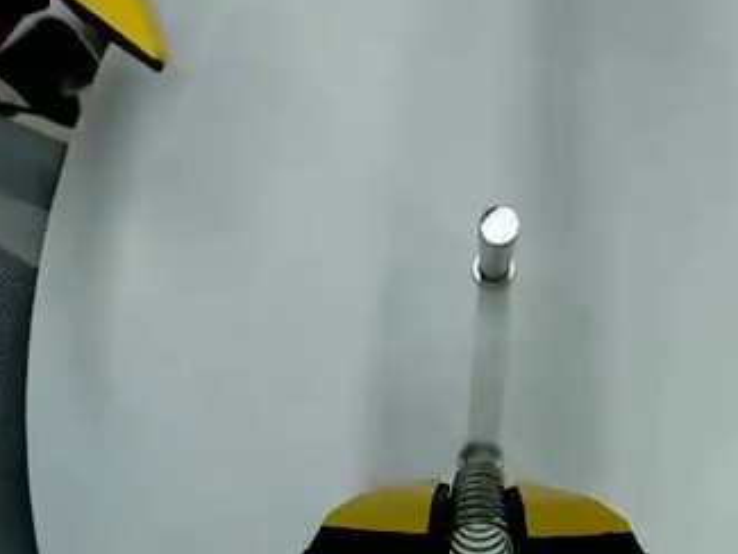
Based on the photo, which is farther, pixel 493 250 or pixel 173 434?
pixel 173 434

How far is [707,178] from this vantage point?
0.173 metres

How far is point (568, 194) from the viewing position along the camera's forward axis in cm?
18.6

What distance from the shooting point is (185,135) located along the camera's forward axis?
23.6cm

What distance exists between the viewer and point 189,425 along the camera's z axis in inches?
7.88

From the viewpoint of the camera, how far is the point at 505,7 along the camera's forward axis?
21.4 cm

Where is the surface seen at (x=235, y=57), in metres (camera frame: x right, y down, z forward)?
(-0.079, -0.119, 0.241)

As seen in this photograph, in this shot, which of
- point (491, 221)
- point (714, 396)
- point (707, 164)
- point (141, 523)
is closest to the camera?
point (491, 221)

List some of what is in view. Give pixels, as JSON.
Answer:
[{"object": "spring", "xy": [482, 536]}]

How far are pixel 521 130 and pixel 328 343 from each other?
0.123 metres

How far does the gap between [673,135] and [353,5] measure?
178 mm

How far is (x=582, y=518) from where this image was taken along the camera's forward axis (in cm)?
8.1

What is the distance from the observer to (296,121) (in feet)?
0.726

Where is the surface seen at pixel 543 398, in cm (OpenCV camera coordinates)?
(6.6, 4.7, 17.1)

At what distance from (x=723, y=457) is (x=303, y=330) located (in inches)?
7.25

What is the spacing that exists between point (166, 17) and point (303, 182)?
0.581 feet

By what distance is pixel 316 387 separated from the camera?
0.191 metres

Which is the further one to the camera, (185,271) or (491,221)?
(185,271)
